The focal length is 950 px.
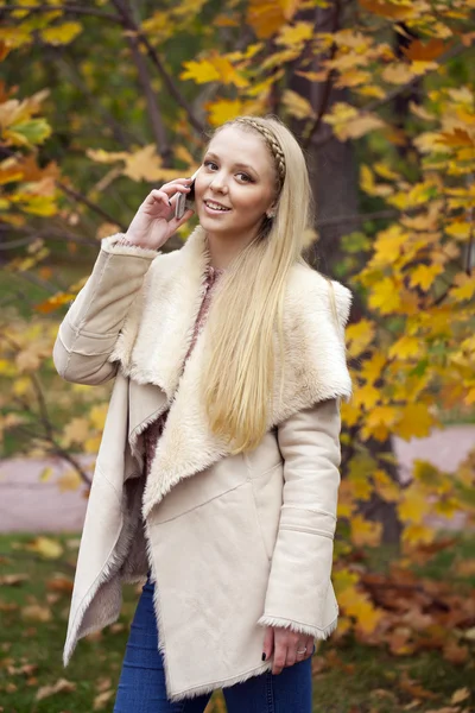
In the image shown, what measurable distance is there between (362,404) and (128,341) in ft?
5.37

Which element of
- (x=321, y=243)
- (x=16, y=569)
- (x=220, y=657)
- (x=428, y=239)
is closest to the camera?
(x=220, y=657)

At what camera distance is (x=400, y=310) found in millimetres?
3406

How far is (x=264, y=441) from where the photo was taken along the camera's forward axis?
2.09 m

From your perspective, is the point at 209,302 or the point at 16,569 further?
the point at 16,569

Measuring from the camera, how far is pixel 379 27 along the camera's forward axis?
12.1 ft

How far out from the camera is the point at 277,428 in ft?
6.93

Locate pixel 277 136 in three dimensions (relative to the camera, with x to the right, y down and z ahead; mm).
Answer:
(93, -516, 2230)

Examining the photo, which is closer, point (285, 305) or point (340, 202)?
point (285, 305)

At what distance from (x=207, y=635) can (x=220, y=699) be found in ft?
5.91

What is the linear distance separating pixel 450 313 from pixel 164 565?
162cm

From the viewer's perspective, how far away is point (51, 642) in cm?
435

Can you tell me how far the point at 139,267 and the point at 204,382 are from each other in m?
0.33

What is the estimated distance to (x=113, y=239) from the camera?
7.29ft

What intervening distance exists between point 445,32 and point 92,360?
6.25 feet

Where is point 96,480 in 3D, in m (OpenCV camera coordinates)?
(-0.32, 0.28, 2.18)

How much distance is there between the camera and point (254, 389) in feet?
6.76

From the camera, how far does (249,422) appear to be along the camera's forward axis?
2031 mm

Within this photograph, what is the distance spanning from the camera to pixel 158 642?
212 cm

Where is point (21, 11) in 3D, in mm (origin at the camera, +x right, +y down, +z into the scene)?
(-922, -1475, 4070)

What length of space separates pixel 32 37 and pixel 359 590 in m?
2.95

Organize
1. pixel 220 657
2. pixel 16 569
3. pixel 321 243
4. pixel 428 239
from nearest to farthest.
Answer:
pixel 220 657, pixel 428 239, pixel 321 243, pixel 16 569

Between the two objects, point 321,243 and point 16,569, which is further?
point 16,569
